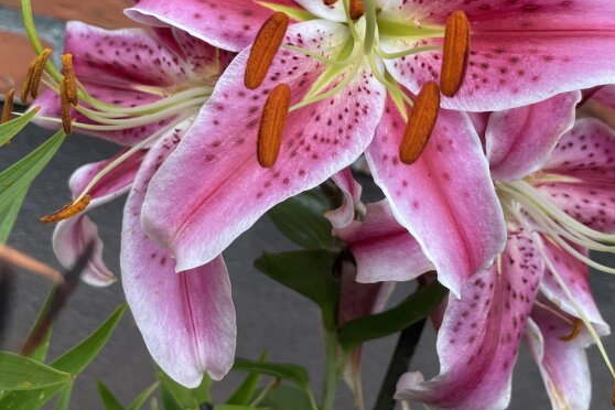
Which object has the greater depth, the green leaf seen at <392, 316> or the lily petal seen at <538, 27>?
the green leaf

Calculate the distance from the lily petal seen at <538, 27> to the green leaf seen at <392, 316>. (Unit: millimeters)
approx. 127 millimeters

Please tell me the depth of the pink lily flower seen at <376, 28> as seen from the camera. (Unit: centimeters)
approx. 42.9 centimeters

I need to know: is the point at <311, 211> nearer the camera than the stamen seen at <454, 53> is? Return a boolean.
false

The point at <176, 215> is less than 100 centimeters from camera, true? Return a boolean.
true

